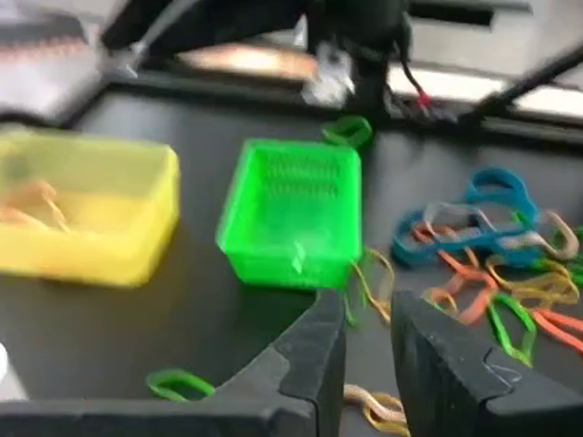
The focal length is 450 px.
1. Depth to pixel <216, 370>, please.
0.341m
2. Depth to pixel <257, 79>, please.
0.666m
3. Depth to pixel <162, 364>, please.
0.344m
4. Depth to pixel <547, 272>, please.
0.412m
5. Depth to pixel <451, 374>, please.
0.064m
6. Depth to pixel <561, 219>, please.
0.469m
